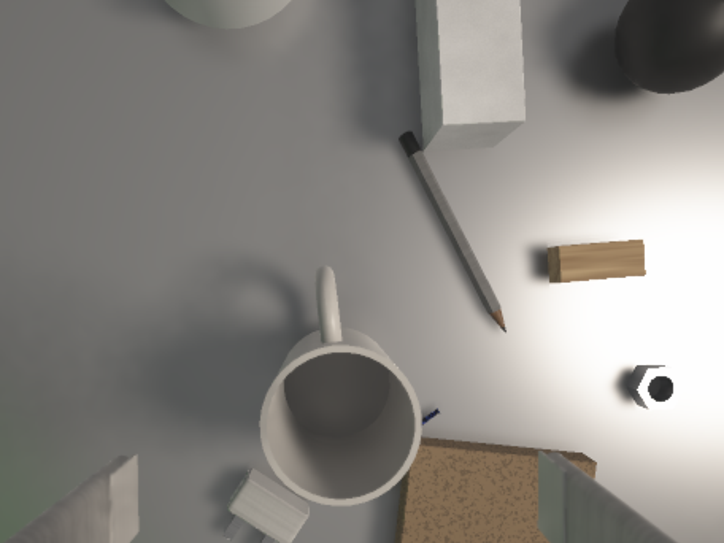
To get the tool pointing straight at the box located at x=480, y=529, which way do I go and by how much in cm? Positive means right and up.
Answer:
[8.4, -8.9]
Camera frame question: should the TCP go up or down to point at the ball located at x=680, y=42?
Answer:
up
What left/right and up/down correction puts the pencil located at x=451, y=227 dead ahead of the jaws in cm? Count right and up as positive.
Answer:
[6.8, 9.1]
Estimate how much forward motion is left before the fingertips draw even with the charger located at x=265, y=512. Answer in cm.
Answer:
17.1
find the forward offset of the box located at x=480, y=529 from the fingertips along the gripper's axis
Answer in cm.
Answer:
17.4
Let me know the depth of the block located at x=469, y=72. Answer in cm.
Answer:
27.9
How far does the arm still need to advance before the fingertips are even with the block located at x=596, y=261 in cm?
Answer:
17.8
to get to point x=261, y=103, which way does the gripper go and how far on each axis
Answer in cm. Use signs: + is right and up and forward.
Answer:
[-4.7, 16.7, 19.0]
